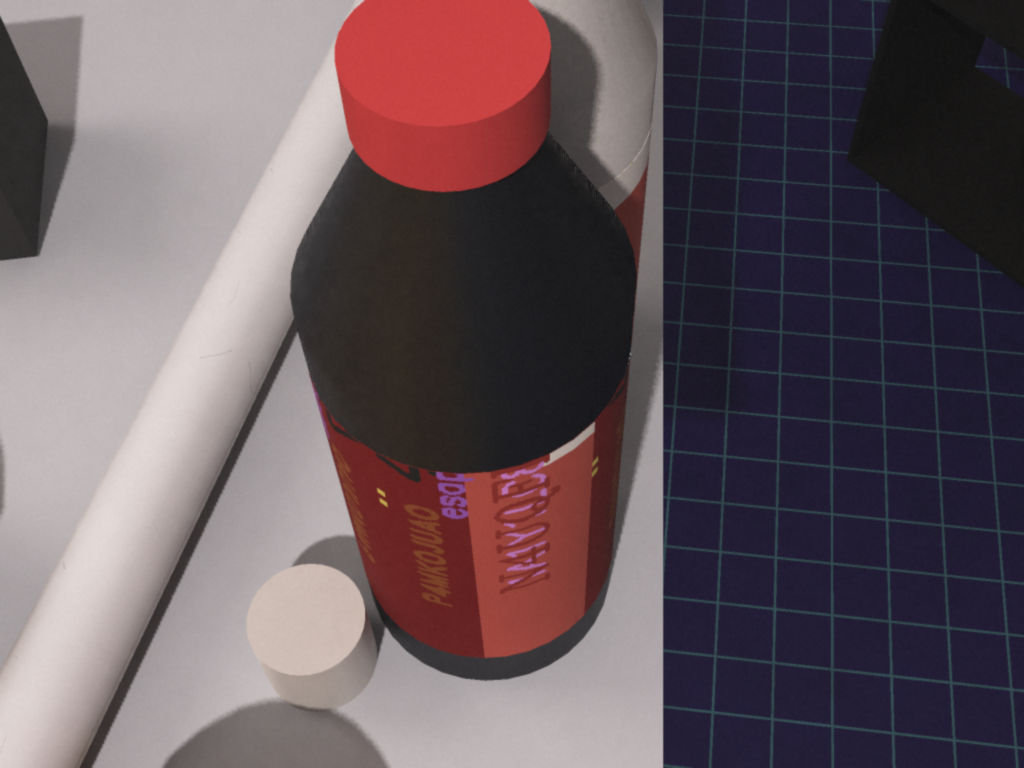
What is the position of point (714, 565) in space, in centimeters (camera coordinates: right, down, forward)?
(20.7, 18.5, 133.8)

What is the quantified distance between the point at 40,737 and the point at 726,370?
4.061 ft

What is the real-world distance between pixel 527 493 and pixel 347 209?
63 millimetres

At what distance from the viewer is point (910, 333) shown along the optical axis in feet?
4.875

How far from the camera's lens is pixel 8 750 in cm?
27.5

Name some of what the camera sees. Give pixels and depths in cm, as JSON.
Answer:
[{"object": "cylinder", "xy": [312, 637], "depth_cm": 28.9}]

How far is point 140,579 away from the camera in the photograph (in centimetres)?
30.2

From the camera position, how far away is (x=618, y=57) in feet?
0.790

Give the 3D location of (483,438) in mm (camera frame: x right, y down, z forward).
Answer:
(-5, 9, 213)

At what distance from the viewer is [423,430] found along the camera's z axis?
0.211 metres

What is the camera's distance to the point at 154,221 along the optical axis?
386 mm

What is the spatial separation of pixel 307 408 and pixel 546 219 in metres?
0.166

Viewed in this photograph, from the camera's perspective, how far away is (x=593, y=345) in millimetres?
211

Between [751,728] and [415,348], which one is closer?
[415,348]

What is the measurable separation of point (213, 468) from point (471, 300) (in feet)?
0.482

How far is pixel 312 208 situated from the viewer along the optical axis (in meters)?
0.358

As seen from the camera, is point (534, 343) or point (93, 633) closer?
point (534, 343)

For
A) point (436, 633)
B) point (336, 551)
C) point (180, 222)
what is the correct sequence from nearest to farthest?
point (436, 633) < point (336, 551) < point (180, 222)
